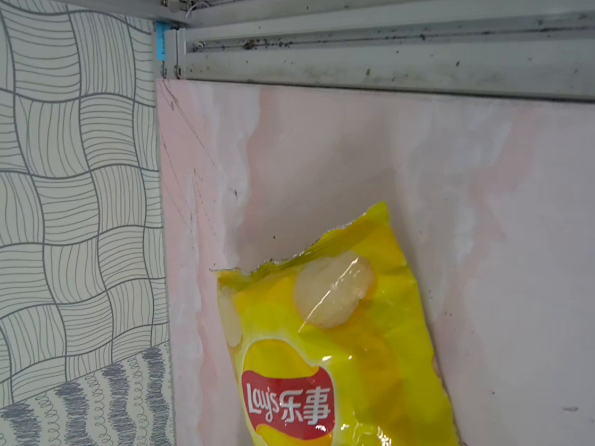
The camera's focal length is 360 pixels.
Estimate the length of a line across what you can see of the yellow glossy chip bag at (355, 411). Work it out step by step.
Real size ≈ 12.6 cm
Edge pixels: (253, 440), (443, 387)
Apparent size = √((443 − 253)² + (440 − 387)²) = 197 px
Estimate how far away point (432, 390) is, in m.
0.193
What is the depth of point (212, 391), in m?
0.435
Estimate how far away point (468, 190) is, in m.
0.174
